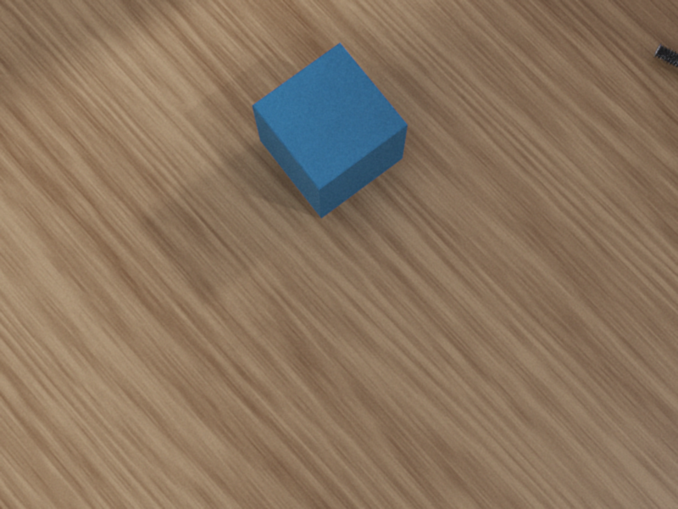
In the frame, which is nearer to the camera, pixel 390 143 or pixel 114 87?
pixel 390 143

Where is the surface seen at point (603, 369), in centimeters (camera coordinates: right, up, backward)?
(7.6, -3.3, -32.2)

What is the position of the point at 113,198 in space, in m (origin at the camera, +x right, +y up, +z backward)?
(-0.067, 0.016, -0.334)

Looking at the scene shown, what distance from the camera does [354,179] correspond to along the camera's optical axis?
0.319m

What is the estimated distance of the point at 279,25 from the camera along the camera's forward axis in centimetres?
34.7

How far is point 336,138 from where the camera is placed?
306 millimetres

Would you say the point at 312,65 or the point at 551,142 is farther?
the point at 551,142

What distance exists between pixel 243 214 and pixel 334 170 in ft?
0.135

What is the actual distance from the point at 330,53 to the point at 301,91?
1.4 cm

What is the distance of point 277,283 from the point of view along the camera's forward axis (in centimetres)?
32.8

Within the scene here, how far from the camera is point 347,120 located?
12.10 inches

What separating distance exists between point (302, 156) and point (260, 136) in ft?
0.100

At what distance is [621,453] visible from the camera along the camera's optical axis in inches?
12.46

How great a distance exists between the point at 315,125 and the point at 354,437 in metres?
0.088

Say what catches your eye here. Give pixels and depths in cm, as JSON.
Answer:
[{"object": "block", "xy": [330, 130], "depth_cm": 30.7}]

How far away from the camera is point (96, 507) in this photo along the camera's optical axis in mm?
314

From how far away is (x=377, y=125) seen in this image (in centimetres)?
30.7
